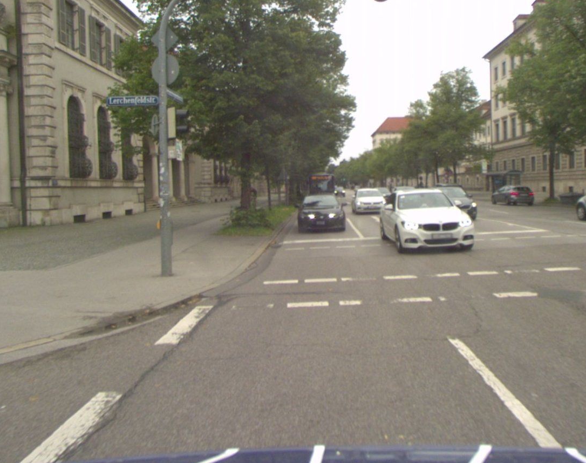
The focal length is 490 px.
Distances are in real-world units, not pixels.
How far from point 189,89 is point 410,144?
56153 mm

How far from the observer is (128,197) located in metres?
29.9

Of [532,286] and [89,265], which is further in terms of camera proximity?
[89,265]

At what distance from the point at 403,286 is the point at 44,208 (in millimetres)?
18307

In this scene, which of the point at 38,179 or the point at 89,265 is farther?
the point at 38,179

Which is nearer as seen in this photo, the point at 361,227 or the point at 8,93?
the point at 361,227

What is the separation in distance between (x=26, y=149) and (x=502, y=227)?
19.4 meters

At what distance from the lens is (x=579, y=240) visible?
12273mm

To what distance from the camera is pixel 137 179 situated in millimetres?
31210

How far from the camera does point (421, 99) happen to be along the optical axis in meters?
65.9

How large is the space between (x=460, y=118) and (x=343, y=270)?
49505 mm

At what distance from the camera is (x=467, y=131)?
53.4 meters

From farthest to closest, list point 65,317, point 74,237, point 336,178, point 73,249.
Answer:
point 336,178 → point 74,237 → point 73,249 → point 65,317

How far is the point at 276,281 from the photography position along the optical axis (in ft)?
31.0

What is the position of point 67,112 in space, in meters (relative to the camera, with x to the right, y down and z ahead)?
(-10.28, -5.48, 22.85)

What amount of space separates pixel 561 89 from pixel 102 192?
25.8 meters

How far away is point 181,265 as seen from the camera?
11.8 metres

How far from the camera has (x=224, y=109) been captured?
51.7 feet

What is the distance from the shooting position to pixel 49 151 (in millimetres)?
21361

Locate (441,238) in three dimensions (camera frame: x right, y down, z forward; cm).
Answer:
(353, 16, 1149)

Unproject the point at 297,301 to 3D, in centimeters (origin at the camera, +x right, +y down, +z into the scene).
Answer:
(9, 106, 767)

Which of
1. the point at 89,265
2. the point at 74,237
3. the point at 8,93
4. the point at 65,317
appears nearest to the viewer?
the point at 65,317

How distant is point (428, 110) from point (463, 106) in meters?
11.8
